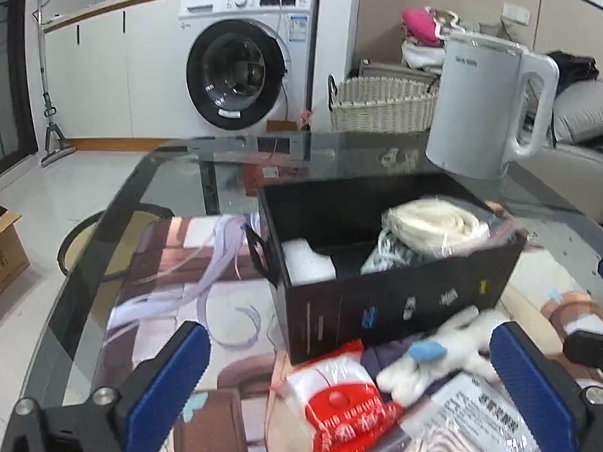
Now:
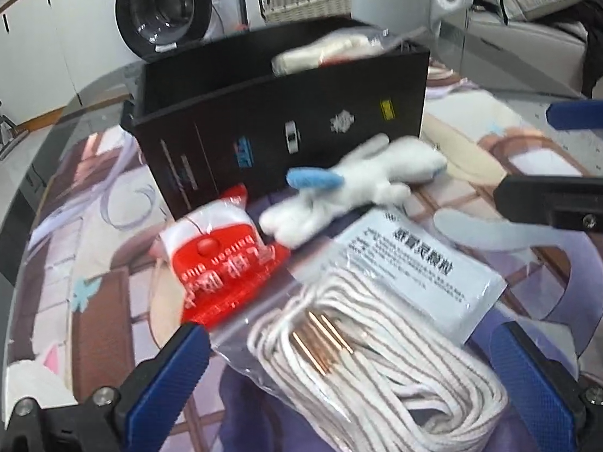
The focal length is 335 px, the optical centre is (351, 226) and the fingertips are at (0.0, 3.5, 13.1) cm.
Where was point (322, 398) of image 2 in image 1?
out of view
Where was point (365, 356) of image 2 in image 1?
out of view
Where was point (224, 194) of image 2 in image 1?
[343, 347]
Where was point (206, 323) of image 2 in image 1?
out of view
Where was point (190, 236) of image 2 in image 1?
[320, 387]
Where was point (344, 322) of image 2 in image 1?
out of view
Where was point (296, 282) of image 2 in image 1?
[406, 435]
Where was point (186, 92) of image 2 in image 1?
[300, 223]
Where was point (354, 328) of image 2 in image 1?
out of view
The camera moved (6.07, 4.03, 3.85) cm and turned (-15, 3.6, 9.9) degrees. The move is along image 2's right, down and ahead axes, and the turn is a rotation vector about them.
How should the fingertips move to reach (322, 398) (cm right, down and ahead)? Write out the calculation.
In image 1: out of view, so can't triangulate
Depth by eye ≈ 10.2 cm
Right of the camera ≈ -1.0 cm
Down from the camera ≈ 5.8 cm
From the fingertips = (right, down, depth) − fingertips = (-1.0, 5.8, 10.2) − (0.0, 3.5, 13.1) = (-1.0, 2.3, -2.9) cm
Would closing now pinch that exact spot? maybe
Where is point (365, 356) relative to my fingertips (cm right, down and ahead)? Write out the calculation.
In image 1: out of view, so can't triangulate
Depth by eye ≈ 11.5 cm
Right of the camera ≈ 0.5 cm
Down from the camera ≈ 4.7 cm
From the fingertips = (right, down, depth) − fingertips = (0.5, 4.7, 11.5) − (0.0, 3.5, 13.1) = (0.5, 1.2, -1.6) cm
Would closing now pinch that exact spot? yes
